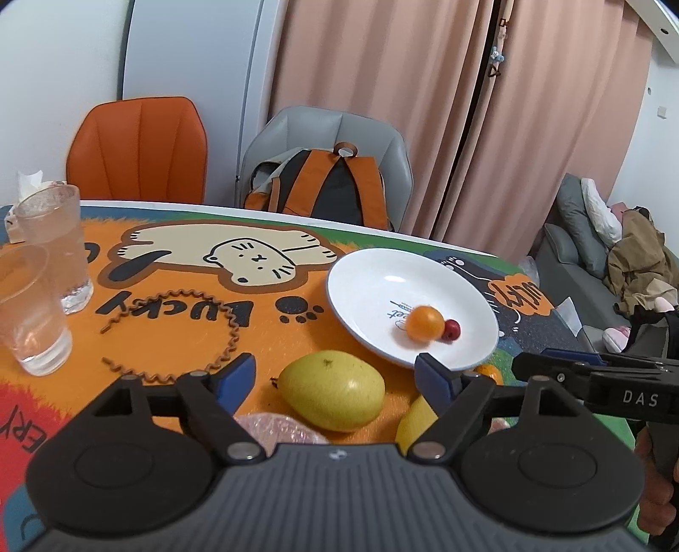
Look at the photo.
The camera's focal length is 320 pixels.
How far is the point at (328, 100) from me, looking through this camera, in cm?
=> The camera is 135 centimeters from the point at (328, 100).
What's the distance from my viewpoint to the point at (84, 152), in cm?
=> About 67 centimeters.
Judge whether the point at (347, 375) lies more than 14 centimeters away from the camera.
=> Yes.
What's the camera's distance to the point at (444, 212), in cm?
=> Its depth is about 170 centimeters.
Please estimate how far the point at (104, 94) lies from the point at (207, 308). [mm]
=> About 1014 millimeters, straight-line.
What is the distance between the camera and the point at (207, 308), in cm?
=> I'd estimate 32 centimeters.
